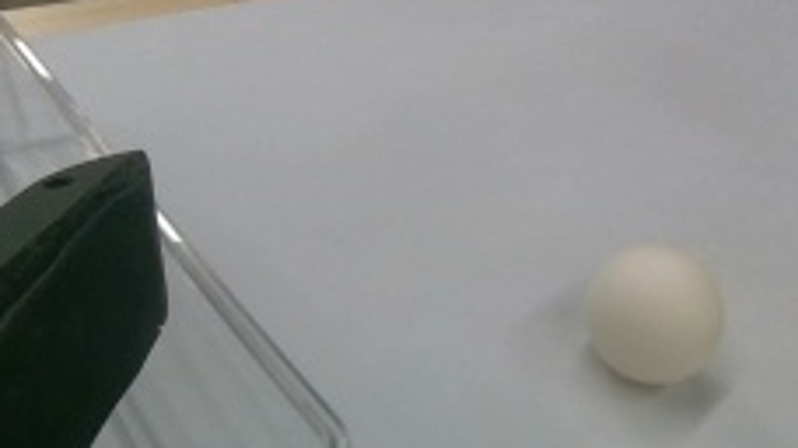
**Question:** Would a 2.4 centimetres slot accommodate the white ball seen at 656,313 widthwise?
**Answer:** no

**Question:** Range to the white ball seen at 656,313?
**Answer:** 20.9 centimetres

